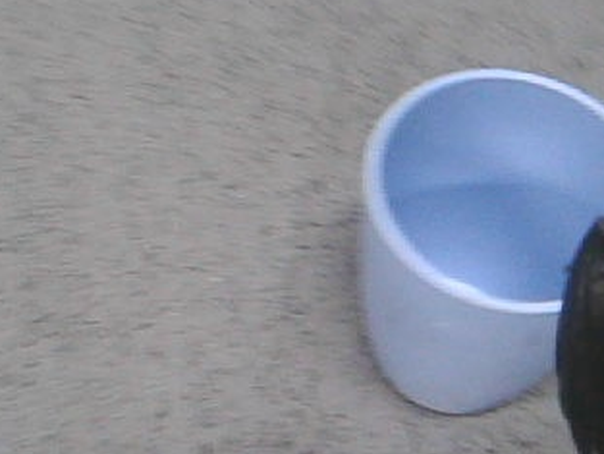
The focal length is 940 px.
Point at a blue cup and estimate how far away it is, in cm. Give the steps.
Location: (493, 169)
Edges: (372, 349), (594, 99)
Apparent size = sqrt((594 - 372)**2 + (349 - 99)**2) = 334 px
True size ~ 10.6 cm
Depth = focal length * true size / apparent size = 940 * 10.6 / 334 = 29.8 cm
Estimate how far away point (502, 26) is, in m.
0.44
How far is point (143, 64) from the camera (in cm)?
42.2
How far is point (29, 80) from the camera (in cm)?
41.6
